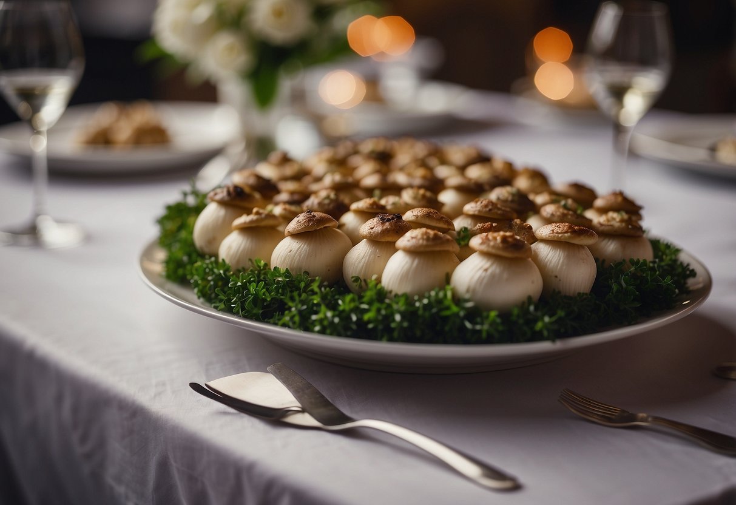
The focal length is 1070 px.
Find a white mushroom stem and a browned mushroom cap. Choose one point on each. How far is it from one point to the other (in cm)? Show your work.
White mushroom stem: pixel (497, 281), depth ≈ 58.8 cm
Browned mushroom cap: pixel (500, 244), depth ≈ 59.2 cm
Difference across the image ≈ 2.0 cm
Depth difference = 59.2 - 58.8 = 0.4 cm
Total distance = √(difference across the image² + depth difference²) = √(2.0² + 0.4²) = 2.0 cm
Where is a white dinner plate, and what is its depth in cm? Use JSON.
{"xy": [418, 351], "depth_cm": 55.7}
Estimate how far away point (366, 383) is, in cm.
60.5
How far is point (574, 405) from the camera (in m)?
0.57
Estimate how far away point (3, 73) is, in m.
0.84
